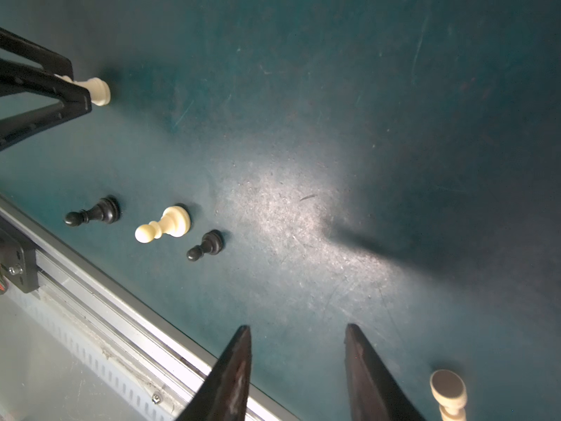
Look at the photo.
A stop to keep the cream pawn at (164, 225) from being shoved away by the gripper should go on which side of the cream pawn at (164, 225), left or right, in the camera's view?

left

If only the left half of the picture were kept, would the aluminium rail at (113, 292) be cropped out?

no

